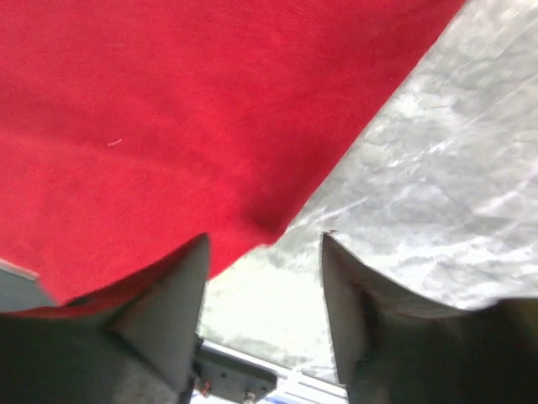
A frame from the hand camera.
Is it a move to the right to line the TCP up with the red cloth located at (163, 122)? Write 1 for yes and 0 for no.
0

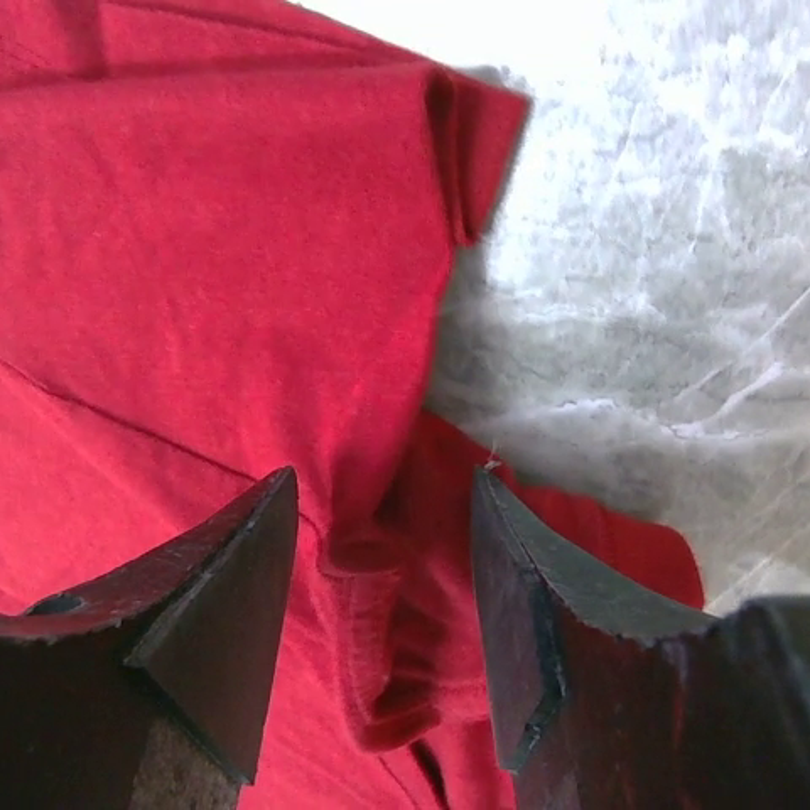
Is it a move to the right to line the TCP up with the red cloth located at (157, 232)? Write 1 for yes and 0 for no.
0

